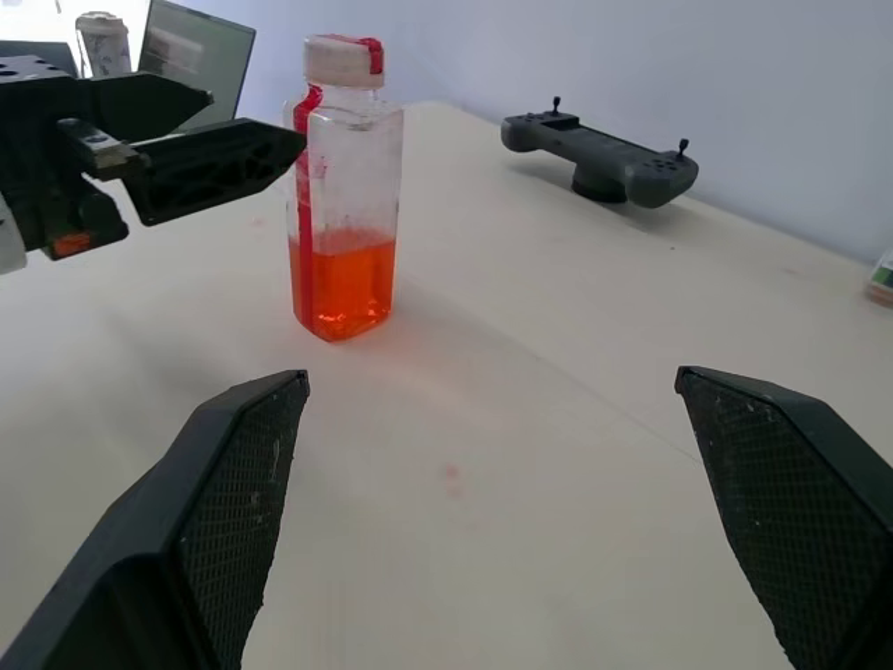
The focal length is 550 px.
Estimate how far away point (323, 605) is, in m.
0.190
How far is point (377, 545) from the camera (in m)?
0.213
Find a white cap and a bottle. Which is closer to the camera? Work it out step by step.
White cap: at (336, 59), depth ≈ 24.5 cm
Bottle: at (342, 233), depth ≈ 29.6 cm
Compare the depths: 24.5 < 29.6
Closer: white cap
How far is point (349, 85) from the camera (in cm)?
25.4
